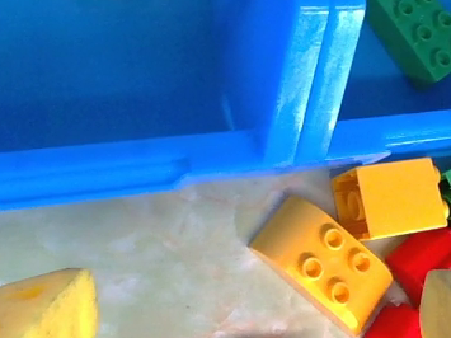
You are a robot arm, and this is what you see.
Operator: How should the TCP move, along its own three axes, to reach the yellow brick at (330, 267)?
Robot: right 31 mm, down 93 mm, forward 87 mm
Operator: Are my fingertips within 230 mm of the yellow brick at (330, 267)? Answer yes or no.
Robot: yes
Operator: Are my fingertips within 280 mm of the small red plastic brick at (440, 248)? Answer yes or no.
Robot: yes
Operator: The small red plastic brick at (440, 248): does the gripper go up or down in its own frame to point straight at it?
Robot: down
